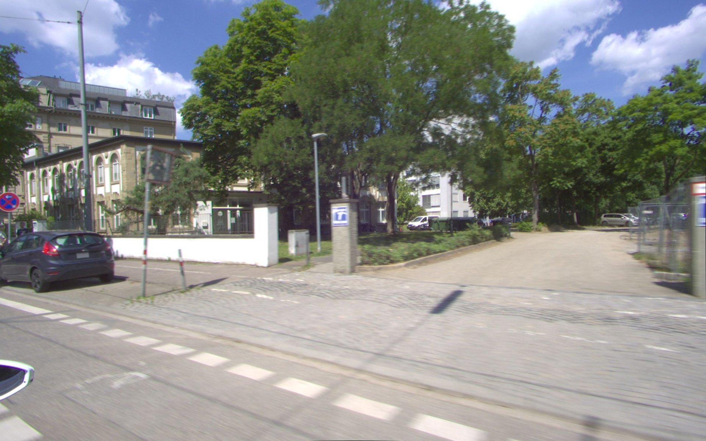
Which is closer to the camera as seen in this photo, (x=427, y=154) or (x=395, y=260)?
(x=395, y=260)

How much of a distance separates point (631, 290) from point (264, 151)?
16.2m

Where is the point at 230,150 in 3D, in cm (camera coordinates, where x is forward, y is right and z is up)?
(2722, -928, 553)

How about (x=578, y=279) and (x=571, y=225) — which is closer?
(x=578, y=279)

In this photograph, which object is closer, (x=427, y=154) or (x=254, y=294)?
(x=254, y=294)

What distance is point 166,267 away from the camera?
40.1ft

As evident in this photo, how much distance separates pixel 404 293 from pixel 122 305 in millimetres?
5593

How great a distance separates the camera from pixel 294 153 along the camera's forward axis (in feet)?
60.4

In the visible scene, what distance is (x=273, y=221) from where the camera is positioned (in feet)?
37.7

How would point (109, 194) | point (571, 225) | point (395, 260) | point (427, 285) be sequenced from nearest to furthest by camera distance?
point (427, 285) → point (395, 260) → point (109, 194) → point (571, 225)

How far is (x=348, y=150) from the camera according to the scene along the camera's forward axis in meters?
15.7

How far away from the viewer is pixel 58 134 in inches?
1832

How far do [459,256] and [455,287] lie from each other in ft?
20.2

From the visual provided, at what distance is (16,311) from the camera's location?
266 inches

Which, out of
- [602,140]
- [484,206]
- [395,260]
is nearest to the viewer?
[395,260]

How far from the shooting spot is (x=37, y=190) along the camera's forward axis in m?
36.8

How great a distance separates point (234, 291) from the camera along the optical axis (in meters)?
8.02

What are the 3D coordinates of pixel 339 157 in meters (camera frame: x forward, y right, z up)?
(15.88, -0.62, 2.97)

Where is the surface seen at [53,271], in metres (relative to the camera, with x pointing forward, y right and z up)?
(8.48, -7.03, -1.01)

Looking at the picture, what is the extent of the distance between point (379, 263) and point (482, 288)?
312 cm

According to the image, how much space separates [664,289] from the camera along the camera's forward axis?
275 inches

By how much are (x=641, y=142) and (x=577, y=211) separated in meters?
18.7

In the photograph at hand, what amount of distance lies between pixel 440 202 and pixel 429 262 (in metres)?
55.4
